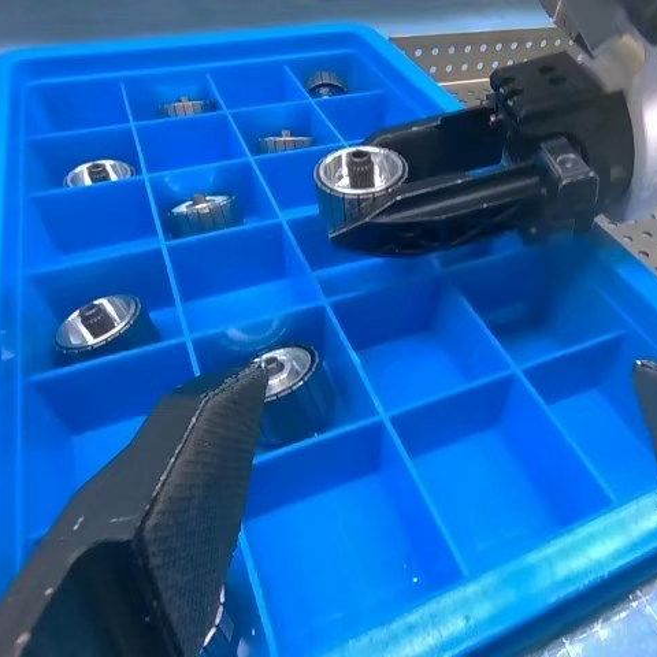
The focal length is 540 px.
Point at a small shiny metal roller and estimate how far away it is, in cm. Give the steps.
Location: (95, 171)
Edge pixels: (66, 177), (132, 166)
Apparent size = √((132 − 66)² + (177 − 166)²) = 67 px
Actual size ≈ 3.3 cm
Distance = focal length × actual size ÷ apparent size = 540 × 3.3 ÷ 67 = 26.6 cm
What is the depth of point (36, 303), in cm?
20.7
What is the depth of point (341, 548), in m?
0.183
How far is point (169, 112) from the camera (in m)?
0.332
